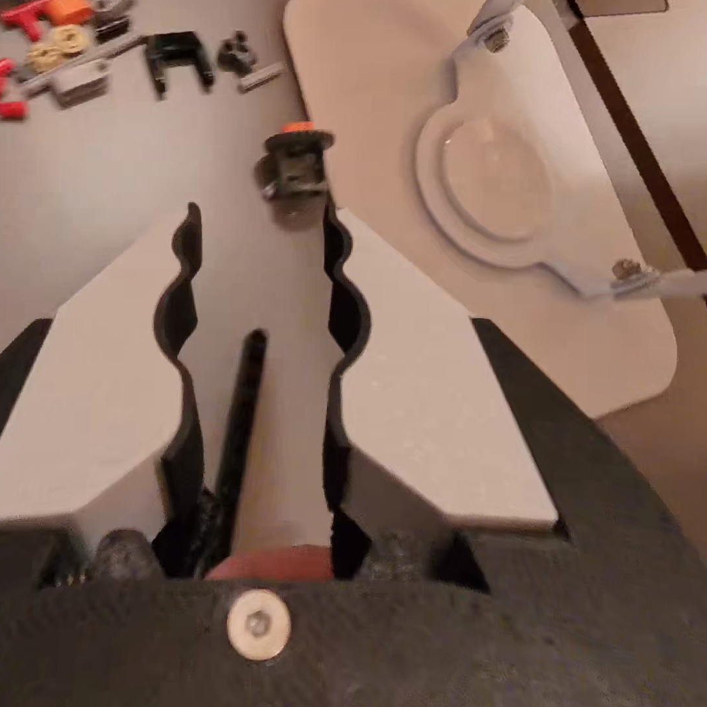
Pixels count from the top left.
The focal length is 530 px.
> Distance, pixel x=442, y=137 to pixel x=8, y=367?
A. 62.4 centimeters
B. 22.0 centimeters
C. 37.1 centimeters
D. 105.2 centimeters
B
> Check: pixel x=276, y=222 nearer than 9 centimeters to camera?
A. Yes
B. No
B
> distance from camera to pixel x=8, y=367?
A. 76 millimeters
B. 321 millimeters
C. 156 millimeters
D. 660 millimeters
A
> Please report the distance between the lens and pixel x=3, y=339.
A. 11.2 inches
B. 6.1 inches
B
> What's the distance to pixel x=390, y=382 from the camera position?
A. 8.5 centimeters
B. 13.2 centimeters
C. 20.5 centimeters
A
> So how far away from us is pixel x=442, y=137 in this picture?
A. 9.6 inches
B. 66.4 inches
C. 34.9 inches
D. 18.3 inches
A
